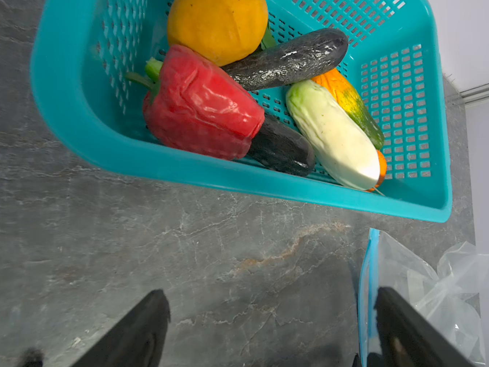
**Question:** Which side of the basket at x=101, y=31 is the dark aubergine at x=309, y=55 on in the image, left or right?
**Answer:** Right.

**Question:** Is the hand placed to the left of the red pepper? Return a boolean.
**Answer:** False

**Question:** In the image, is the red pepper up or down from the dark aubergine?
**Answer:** Down.

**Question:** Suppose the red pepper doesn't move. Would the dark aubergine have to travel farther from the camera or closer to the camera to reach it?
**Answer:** Closer.

